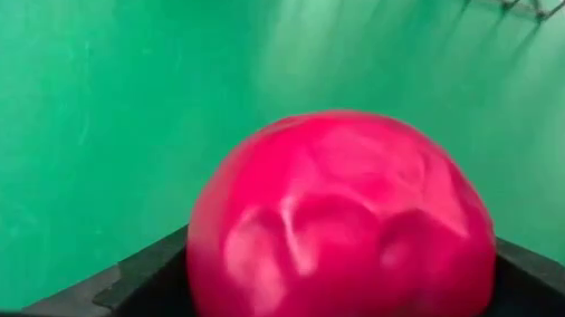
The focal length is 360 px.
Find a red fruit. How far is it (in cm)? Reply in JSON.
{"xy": [343, 251], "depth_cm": 6.2}
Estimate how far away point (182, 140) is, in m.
0.143
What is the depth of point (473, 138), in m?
0.176
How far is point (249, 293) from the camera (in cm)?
6.4
